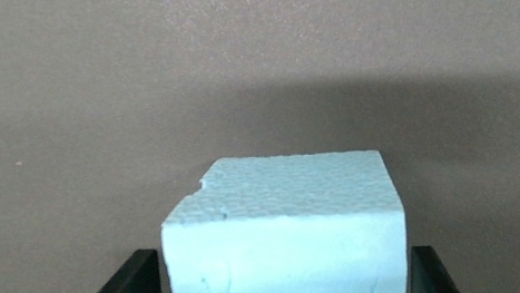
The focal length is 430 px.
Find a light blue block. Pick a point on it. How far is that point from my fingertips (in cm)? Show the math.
Where the fingertips would meet: pixel (287, 276), depth ≈ 16.4 cm
Light blue block: pixel (286, 250), depth ≈ 10.5 cm
Ahead = object depth - fingertip depth = 10.5 - 16.4 = -5.9 cm
Right of the fingertips ≈ 0.4 cm
Down from the fingertips ≈ -2.9 cm
Distance = √(ahead² + right² + down²) = √((-5.9)² + 0.4² + (-2.9)²) = 6.6 cm
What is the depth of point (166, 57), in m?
0.152
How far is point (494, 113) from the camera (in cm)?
15.1
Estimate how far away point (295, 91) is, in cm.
15.2
